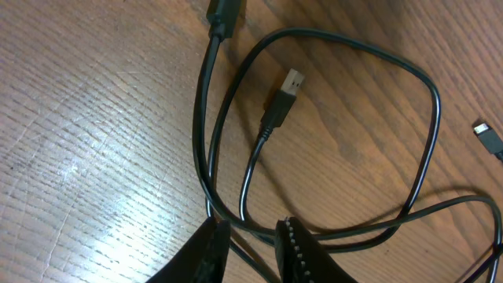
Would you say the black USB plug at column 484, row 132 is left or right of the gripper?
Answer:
Right
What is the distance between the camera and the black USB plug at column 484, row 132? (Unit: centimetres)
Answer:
18.6cm
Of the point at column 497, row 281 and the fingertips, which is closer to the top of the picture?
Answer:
The fingertips
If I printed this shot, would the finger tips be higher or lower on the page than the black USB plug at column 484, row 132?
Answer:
Lower
